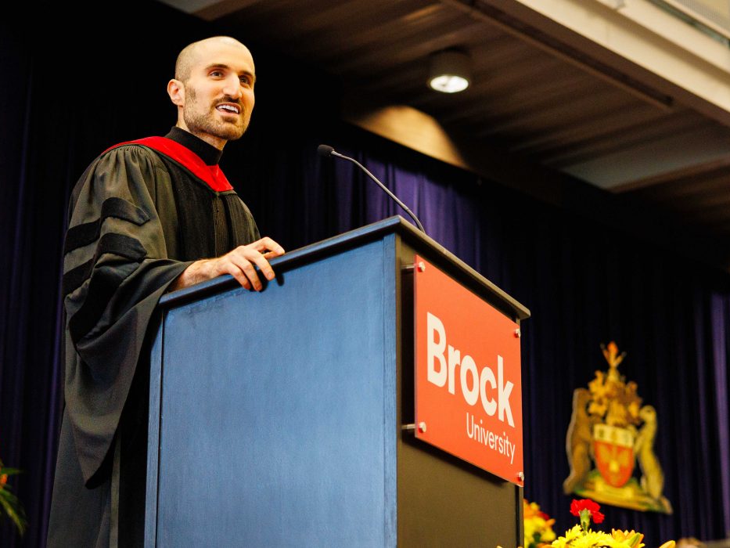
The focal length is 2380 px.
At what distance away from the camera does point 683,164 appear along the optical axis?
15043mm

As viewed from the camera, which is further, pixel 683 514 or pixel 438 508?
pixel 683 514

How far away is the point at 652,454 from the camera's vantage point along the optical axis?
16.6m

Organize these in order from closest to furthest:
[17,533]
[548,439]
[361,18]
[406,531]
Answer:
[406,531], [17,533], [361,18], [548,439]

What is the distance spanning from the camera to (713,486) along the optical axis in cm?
1745

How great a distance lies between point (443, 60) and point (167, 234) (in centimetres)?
764

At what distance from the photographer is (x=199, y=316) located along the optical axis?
410cm

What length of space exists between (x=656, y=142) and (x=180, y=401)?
11177mm

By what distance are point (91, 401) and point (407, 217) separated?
9390mm

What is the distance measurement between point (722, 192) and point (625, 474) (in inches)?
85.3

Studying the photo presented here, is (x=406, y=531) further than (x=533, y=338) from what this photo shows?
No

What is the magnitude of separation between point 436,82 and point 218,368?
28.5 ft

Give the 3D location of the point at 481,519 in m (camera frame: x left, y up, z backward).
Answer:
(-0.19, -0.41, -3.96)

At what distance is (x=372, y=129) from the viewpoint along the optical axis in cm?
1333

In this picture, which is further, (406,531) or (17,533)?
(17,533)

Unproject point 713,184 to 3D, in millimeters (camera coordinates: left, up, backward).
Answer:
(-2392, 614, -16330)

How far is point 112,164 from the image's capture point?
4.85 metres

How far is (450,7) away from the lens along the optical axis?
1169 centimetres

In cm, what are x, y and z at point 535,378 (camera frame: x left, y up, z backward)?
(-108, -66, -1511)

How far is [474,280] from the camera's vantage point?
13.5 ft

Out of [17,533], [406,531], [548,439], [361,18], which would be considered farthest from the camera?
[548,439]

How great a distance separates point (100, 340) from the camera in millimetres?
4343

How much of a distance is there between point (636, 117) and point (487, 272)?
4.52 ft
